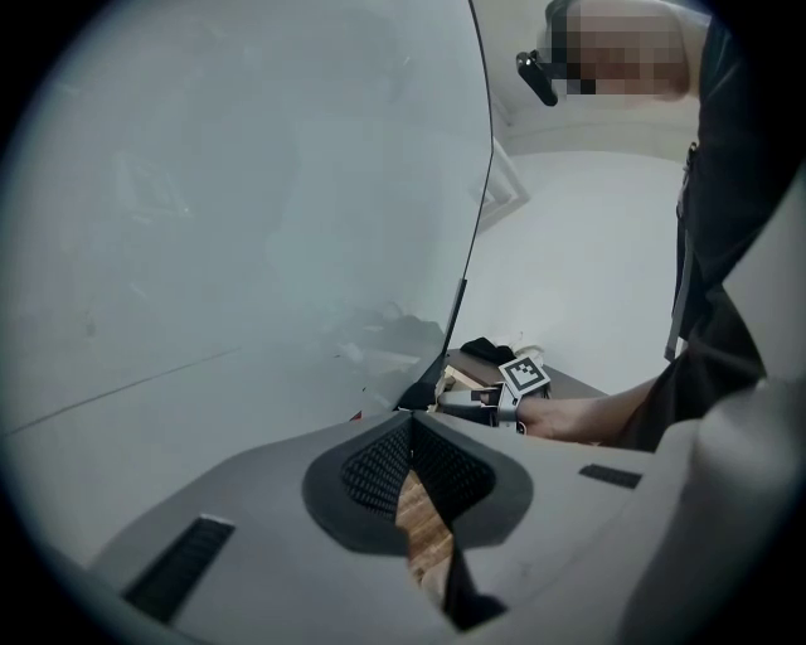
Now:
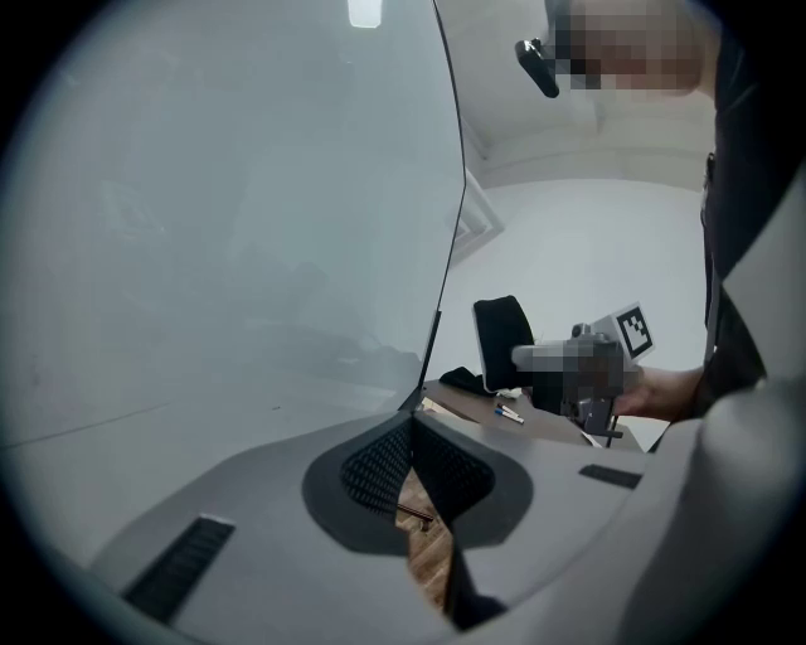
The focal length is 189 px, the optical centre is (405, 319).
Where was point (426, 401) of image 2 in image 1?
[448, 368]
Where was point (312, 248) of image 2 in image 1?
[375, 203]
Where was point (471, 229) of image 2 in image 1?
[496, 199]
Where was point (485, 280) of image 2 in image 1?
[509, 249]
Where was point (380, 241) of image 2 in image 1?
[425, 202]
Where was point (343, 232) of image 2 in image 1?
[398, 190]
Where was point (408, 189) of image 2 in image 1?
[447, 153]
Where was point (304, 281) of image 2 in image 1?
[367, 234]
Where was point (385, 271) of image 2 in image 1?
[427, 233]
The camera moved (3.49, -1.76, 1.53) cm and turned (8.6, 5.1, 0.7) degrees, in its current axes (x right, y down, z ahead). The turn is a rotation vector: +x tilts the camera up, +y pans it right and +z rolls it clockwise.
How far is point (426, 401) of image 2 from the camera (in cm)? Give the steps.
Match in image 1: (448, 368)
Lens distortion: small
With the camera's turn undone = (448, 368) rotated by (-8.6, -5.1, -0.7) degrees = (433, 398)
Shift in x = 433 - 426 = 7 px, too small to triangulate
Depth ≈ 89.4 cm
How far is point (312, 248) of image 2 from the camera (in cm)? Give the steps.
Match in image 1: (375, 203)
Lens distortion: too large to triangulate
Depth ≈ 14.0 cm
